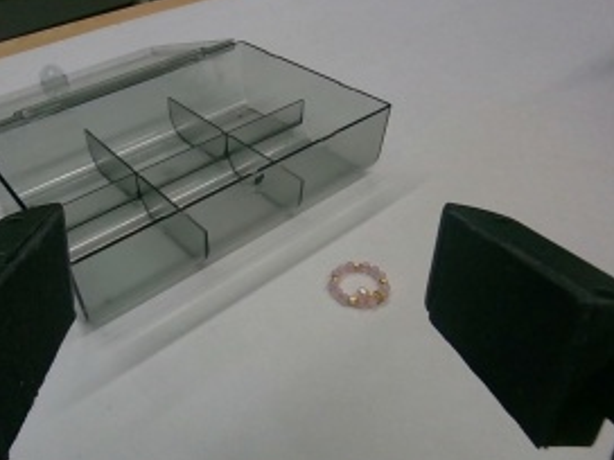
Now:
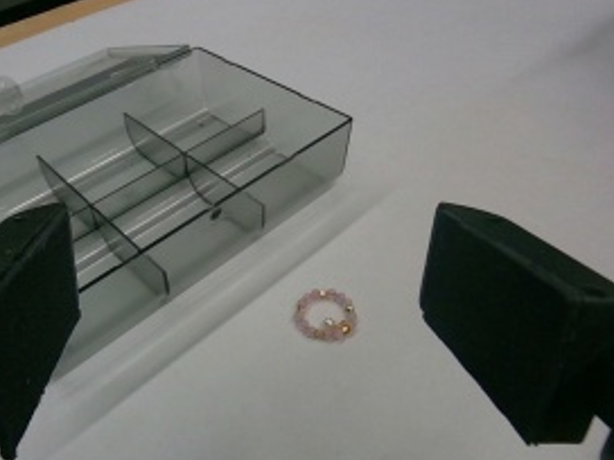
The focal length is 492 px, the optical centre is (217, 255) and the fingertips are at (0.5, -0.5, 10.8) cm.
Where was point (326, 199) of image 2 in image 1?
[360, 185]
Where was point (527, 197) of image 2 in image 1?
[560, 193]
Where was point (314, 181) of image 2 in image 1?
[350, 168]
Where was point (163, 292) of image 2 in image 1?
[201, 254]
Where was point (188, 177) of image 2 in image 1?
[227, 157]
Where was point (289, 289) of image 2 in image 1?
[325, 260]
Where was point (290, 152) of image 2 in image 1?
[328, 132]
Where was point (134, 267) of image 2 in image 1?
[170, 232]
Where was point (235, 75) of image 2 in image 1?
[277, 67]
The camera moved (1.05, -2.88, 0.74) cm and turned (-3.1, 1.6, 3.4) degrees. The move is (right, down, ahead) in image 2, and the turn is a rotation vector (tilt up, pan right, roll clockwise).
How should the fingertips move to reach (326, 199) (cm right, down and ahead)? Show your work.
In image 1: (360, 185)
Lens distortion: small
With the camera's turn undone = (360, 185) rotated by (3.1, -1.6, -3.4) degrees = (341, 150)
Disparity in y = 150 - 199 = -49 px
Pixels from centre = 150 - 255 = -105 px
Depth = (focal length * move down - pixels from centre * move ahead) / disparity = (492 * (-2.88) - (-105) * 0.74) / (-49) = (-1416.96 - (-77.7)) / (-49) = -1339.26 / (-49) = 27.3 cm
Right of the camera = (x - centre x) * depth / focal length = (326 - 217) * 27.3 / 492 = 6.0 cm
Down from the camera = (y - centre y) * depth / focal length = (199 - 255) * 27.3 / 492 = -3.1 cm
From the fingertips = (right, down, depth) - fingertips = (6.0, -3.1, 27.3) - (0.5, -0.5, 10.8) = (5.5, -2.6, 16.5) cm
Is that point where the fingertips would close? no
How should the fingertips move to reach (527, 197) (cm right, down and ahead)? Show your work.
In image 1: (560, 193)
Lens distortion: small
With the camera's turn undone = (560, 193) rotated by (3.1, -1.6, -3.4) degrees = (538, 147)
Disparity in y = 147 - 197 = -50 px
Pixels from centre = 147 - 255 = -108 px
Depth = (focal length * move down - pixels from centre * move ahead) / disparity = (492 * (-2.88) - (-108) * 0.74) / (-50) = (-1416.96 - (-79.92)) / (-50) = -1337.04 / (-50) = 26.7 cm
Right of the camera ≈ 17.0 cm
Down from the camera ≈ -3.2 cm
From the fingertips = (right, down, depth) - fingertips = (17.0, -3.2, 26.7) - (0.5, -0.5, 10.8) = (16.5, -2.7, 15.9) cm
Is that point where the fingertips would close? no
